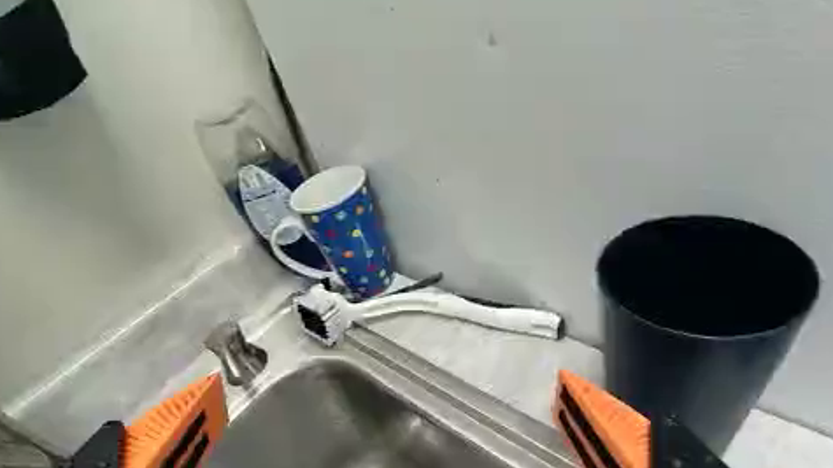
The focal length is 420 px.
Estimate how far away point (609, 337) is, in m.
0.231
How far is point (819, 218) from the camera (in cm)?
20.8
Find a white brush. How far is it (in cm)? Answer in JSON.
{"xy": [325, 314], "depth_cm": 45.6}
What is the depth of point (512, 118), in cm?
29.5
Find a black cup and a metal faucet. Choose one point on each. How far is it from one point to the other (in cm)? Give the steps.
Black cup: at (711, 297), depth: about 24.0 cm
Metal faucet: at (242, 360), depth: about 47.5 cm
Gap across the image: about 35.8 cm
Depth gap = 47.5 - 24.0 = 23.5 cm
Total distance = sqrt(gap across the image^2 + depth gap^2) = sqrt(35.8^2 + 23.5^2) = 42.8 cm
